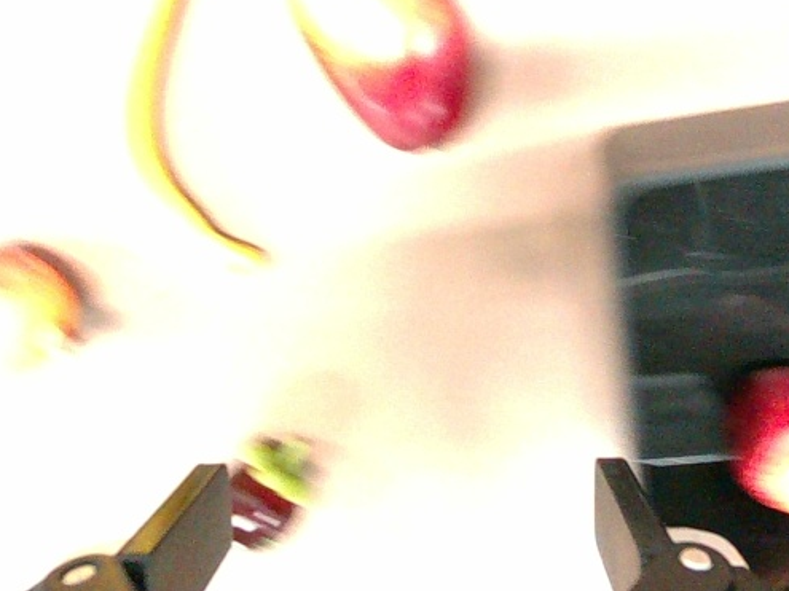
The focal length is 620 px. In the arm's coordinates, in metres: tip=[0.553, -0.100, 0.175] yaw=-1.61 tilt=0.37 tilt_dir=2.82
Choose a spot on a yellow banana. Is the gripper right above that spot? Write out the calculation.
Yellow banana: pixel (147, 131)
Where the gripper would land: (470, 209)
Gap right in the image ≈ -0.164 m
Gap up in the image ≈ 0.046 m
Image right, in the arm's axes = (cos(yaw), sin(yaw)) = (cos(-1.61), sin(-1.61)) = (-0.039, -0.999)
Image up, in the arm's axes = (-sin(yaw), cos(yaw)) = (0.999, -0.039)
Move = gap right × image right + gap up × image up = -0.164 × (-0.039, -0.999) + 0.046 × (0.999, -0.039) = (0.052, 0.162) m
New position = tip + move = (0.553, -0.100) + (0.052, 0.162) = (0.605, 0.062) m
Length of the move = √(0.052² + 0.162²) = 0.170 m
Lined up (within 0.02 m)? 0.170 ≥ 0.02, so no
